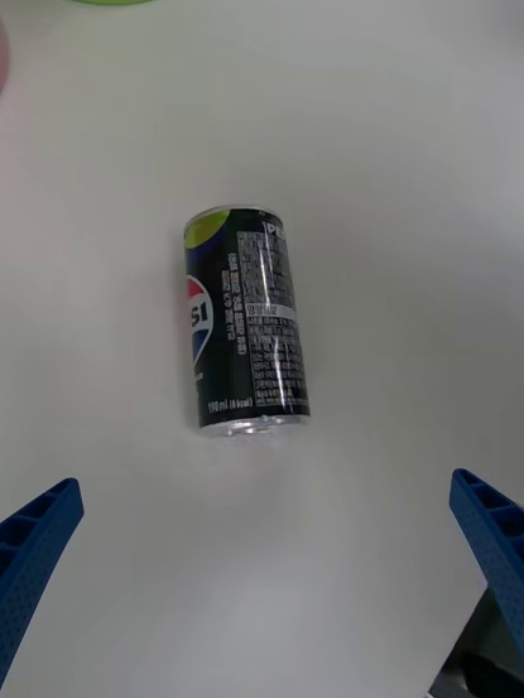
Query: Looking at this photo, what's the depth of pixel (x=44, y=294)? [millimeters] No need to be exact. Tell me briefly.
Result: In this image, the depth of pixel (x=44, y=294) is roughly 261 millimeters.
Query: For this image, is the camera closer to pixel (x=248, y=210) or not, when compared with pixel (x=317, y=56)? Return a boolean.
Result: True
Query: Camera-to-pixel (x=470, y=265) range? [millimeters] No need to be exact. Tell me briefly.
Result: From the lens, pixel (x=470, y=265) is about 307 millimeters away.
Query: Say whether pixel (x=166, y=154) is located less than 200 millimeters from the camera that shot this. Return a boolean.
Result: False
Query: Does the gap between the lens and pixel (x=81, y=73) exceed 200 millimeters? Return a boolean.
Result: True
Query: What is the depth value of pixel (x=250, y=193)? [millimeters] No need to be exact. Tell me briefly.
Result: The distance between the lens and pixel (x=250, y=193) is 295 millimeters.
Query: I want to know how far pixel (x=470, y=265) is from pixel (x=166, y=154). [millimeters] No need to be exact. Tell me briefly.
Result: The distance of pixel (x=470, y=265) from pixel (x=166, y=154) is about 198 millimeters.
